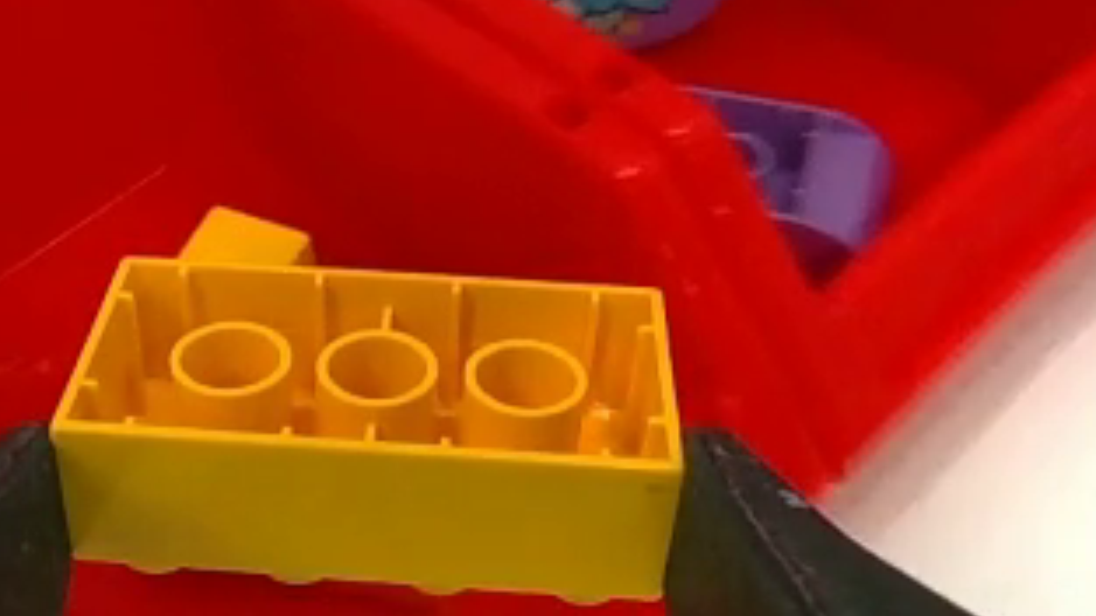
The real-world width of the yellow brick is close to 32 mm.
The red tray appears at a camera distance of 288 mm.
From the viewpoint of this photo, the yellow brick is 134 mm away.
The object referred to as the yellow brick is roughly 61 mm long.
